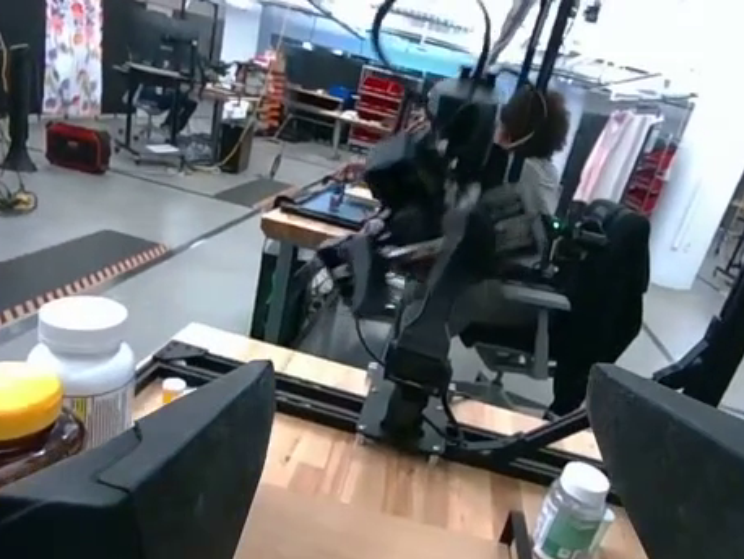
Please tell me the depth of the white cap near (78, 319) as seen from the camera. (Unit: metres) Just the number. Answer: 0.337
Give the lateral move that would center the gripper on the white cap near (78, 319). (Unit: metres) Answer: 0.215 to the left
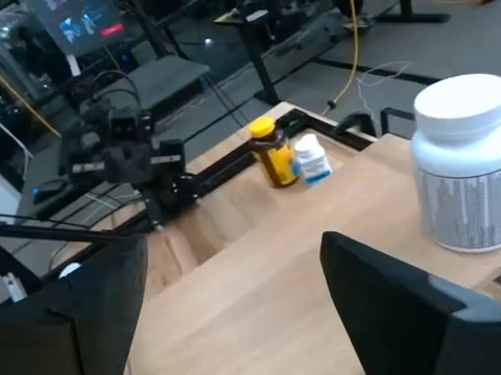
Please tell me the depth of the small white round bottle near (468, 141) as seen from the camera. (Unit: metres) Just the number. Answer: 0.213
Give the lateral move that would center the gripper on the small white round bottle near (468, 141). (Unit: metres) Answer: 0.156 to the right
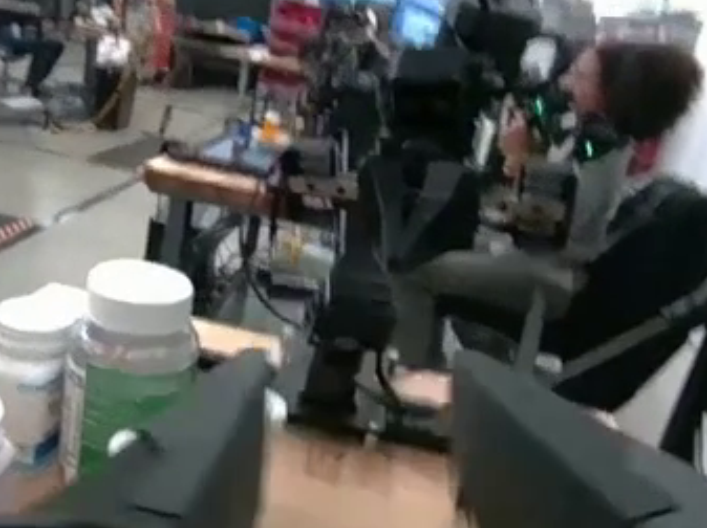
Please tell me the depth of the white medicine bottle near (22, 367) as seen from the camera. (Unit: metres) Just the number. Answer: 0.334
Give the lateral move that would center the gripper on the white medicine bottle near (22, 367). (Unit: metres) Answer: 0.152 to the left
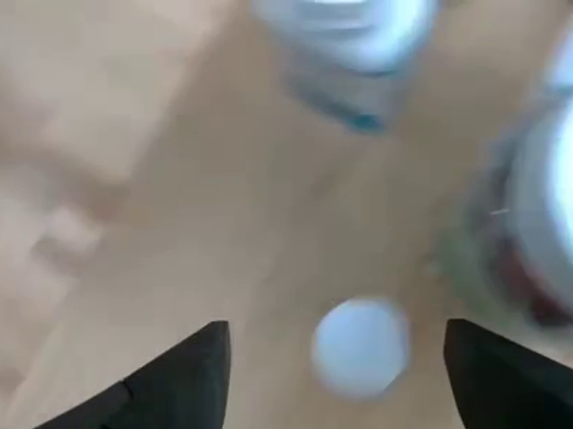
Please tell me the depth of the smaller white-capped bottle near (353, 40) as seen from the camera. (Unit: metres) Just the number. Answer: 0.133
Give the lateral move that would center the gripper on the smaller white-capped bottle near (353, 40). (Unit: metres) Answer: 0.005 to the right
